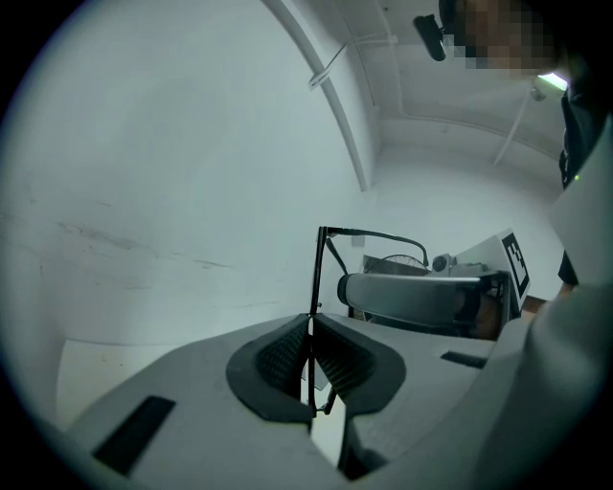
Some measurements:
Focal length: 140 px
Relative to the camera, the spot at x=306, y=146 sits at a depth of 26.3 inches.
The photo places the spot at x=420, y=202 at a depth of 56.6 inches.
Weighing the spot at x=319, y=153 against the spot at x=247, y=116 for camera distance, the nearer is the spot at x=247, y=116.
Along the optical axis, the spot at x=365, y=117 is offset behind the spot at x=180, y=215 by 33.3 inches.
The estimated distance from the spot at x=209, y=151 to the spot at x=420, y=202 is 77.9 inches.
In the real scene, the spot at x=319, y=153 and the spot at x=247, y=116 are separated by 19.4 inches, point to point.
